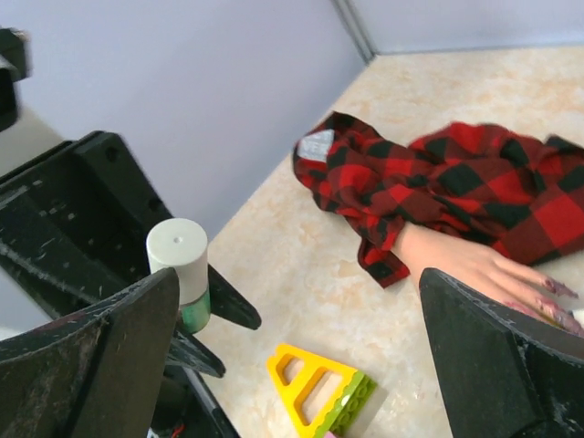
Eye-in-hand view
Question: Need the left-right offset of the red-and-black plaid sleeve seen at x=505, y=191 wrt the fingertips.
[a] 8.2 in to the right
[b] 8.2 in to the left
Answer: a

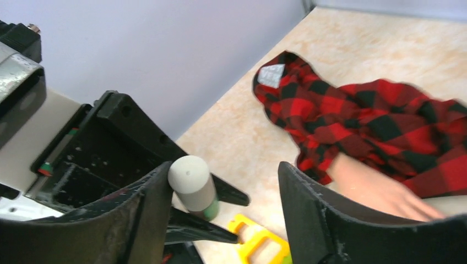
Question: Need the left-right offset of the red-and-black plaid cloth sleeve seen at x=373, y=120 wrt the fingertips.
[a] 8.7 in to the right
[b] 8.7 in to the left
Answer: a

